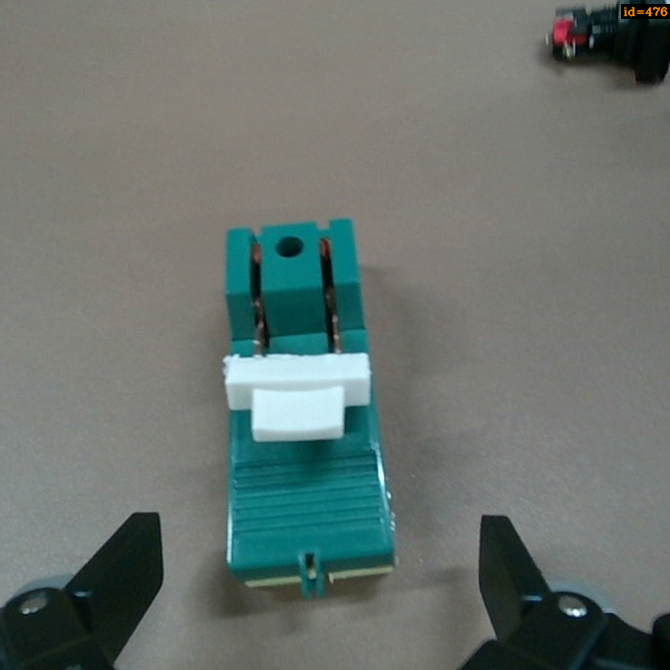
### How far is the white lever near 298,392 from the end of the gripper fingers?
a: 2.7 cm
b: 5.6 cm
b

